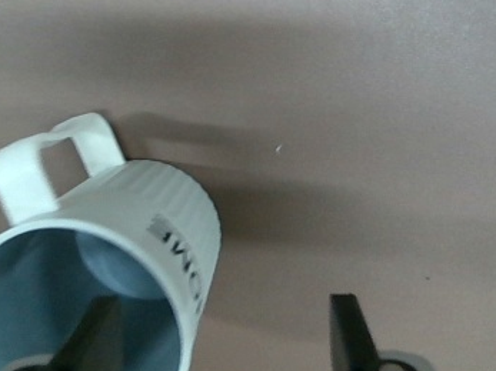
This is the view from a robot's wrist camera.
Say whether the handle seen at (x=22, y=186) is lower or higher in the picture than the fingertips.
In the picture, the handle seen at (x=22, y=186) appears higher than the fingertips.
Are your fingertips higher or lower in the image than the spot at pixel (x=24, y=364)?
In the image, the fingertips appear higher than the spot at pixel (x=24, y=364).
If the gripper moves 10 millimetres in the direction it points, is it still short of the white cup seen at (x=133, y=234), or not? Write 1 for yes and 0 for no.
1
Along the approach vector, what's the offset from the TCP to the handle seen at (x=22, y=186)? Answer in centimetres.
Around 4.1 centimetres to go.
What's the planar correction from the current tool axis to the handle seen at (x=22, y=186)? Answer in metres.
Move 0.076 metres left and 0.030 metres up.
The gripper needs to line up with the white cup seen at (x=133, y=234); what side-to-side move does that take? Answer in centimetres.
From here, 3.2 centimetres left.
